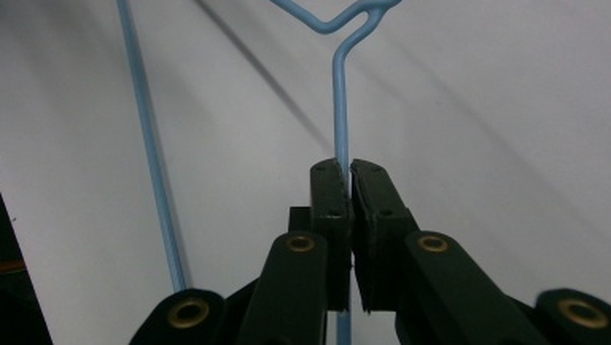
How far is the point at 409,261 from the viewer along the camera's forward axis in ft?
0.213

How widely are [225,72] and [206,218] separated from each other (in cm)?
7.8

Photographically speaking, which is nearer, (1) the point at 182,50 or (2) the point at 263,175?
(2) the point at 263,175

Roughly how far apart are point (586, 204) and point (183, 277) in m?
0.172

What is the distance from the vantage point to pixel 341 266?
0.245 ft

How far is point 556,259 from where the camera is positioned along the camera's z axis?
0.448 feet

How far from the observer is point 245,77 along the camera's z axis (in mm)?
179

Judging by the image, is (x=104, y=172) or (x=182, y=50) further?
(x=182, y=50)

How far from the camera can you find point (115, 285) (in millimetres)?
144

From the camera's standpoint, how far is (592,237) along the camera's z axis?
139 mm

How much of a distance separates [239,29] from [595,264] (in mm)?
200

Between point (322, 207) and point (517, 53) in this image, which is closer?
point (322, 207)

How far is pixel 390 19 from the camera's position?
0.188 metres

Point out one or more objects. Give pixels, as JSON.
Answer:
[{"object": "hanger", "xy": [341, 96]}]

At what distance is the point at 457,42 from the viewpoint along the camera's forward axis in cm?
18.0

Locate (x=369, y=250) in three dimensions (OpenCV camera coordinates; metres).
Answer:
(0.014, 0.017, 0.073)

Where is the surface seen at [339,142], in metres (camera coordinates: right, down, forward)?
(0.010, -0.009, 0.100)

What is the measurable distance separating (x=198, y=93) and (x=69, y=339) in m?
0.119
